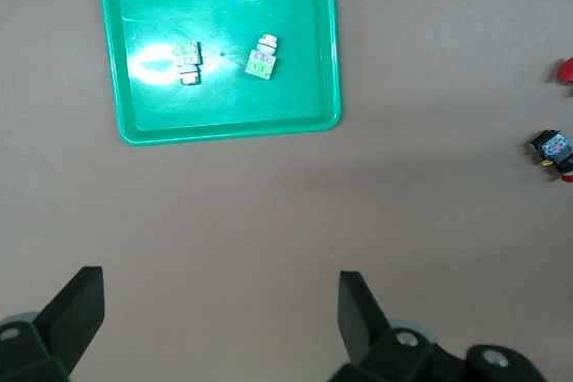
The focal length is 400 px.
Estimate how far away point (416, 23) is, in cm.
59.1
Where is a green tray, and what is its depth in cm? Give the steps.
Position in the image: (221, 4)
Endpoints: (110, 64), (336, 39)
Size in pixels = √((336 − 110)² + (64 − 39)²) = 227 px
Real size ≈ 33.5 cm
Depth = focal length × real size / size in pixels = 400 × 33.5 / 227 = 59.0 cm
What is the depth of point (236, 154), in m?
0.63
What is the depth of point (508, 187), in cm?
62.4
